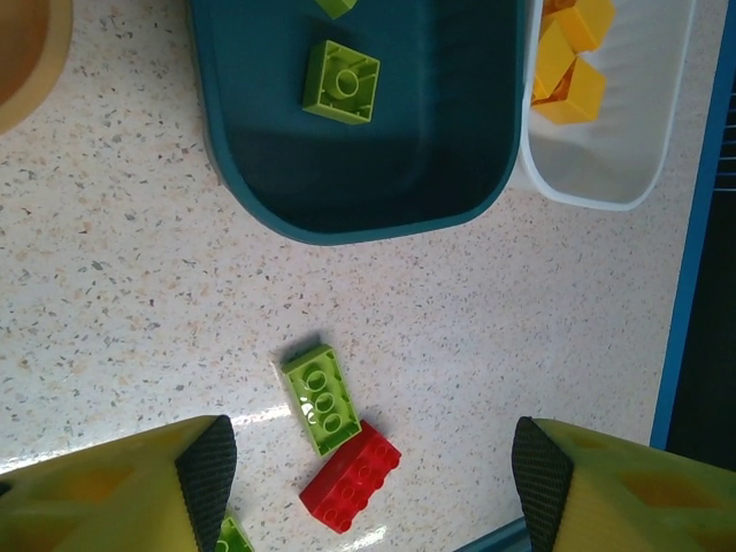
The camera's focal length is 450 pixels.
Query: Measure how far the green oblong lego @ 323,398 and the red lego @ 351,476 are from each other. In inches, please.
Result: It's about 2.2in.
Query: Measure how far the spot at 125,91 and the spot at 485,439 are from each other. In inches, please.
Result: It's about 13.9in.
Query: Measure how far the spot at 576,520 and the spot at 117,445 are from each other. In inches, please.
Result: It's about 2.9in.
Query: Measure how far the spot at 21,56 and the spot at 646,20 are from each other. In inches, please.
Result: It's about 15.5in.
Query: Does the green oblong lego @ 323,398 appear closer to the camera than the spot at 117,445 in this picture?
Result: no
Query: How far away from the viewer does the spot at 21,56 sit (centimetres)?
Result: Approximately 17.2cm.
